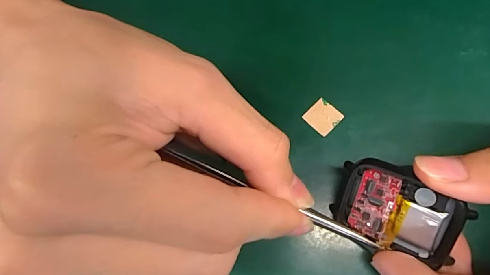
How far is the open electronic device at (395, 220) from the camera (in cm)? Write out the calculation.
Endpoints: (343, 166), (463, 229)
True size ≈ 5.4 cm
Apparent size = √((463 − 343)² + (229 − 166)²) = 136 px
Focal length ≈ 320 px
Distance from the camera = focal length × true size ÷ apparent size = 320 × 5.4 ÷ 136 = 12.7 cm
